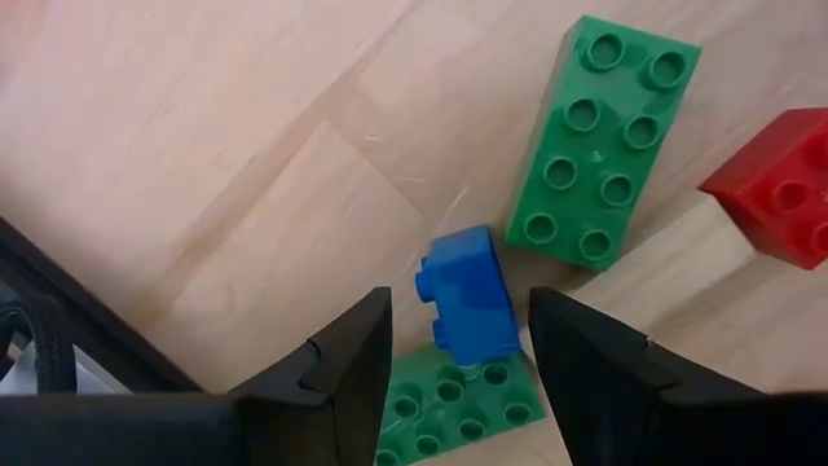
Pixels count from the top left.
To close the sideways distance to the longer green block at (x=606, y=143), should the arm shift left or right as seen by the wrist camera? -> right
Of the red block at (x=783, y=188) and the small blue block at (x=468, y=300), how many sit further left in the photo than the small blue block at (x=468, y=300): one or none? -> none
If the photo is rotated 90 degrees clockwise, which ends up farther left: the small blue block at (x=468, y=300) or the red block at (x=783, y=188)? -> the small blue block
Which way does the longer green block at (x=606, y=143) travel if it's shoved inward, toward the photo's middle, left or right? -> left
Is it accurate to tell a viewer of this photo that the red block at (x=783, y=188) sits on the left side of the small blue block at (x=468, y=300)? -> no
